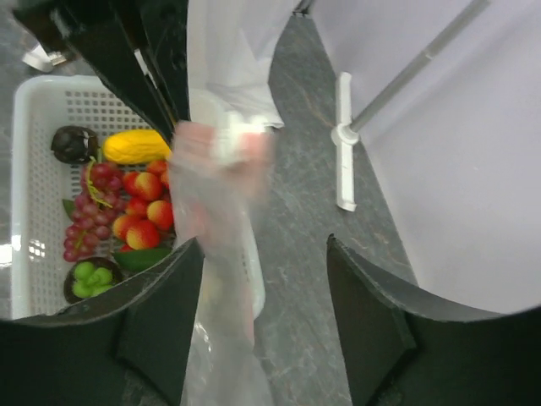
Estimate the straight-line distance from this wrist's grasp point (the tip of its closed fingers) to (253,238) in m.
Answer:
0.31

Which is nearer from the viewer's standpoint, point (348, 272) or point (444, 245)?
point (348, 272)

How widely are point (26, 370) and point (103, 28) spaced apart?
12.7cm

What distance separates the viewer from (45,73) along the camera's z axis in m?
0.52

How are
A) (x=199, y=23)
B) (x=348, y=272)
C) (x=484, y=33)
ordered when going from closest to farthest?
1. (x=348, y=272)
2. (x=199, y=23)
3. (x=484, y=33)

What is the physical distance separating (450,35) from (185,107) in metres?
0.48

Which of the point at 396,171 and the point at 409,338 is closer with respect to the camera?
the point at 409,338

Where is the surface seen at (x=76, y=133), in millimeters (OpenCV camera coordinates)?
(-260, -95, 443)

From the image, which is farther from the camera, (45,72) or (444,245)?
(444,245)

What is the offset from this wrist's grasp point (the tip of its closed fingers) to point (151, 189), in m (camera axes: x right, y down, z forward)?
(-0.158, -0.041, 0.301)

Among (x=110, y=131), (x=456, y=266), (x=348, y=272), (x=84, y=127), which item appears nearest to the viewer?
(x=348, y=272)

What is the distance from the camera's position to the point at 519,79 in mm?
504

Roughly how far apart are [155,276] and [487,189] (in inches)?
24.24

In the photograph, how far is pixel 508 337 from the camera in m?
0.04

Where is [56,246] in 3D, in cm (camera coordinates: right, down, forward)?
(-26.5, 5.3, 40.8)

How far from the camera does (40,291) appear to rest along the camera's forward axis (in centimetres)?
34.8

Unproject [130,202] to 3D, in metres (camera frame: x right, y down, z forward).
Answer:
(-0.195, -0.002, 0.464)

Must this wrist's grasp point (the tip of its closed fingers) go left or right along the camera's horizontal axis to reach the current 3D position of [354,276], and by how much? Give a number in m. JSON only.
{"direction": "right", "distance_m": 0.030}

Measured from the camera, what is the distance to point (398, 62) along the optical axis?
0.69 m

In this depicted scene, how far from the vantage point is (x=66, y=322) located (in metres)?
0.06

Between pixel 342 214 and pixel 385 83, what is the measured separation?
0.31 metres

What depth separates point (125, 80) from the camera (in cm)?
15.6

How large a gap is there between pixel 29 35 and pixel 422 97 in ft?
2.31

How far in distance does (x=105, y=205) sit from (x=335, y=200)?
0.42 metres

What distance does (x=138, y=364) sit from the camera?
0.08m

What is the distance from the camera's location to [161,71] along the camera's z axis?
0.16 meters

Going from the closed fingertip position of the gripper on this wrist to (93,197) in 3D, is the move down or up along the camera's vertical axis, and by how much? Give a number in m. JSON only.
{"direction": "up", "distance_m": 0.029}
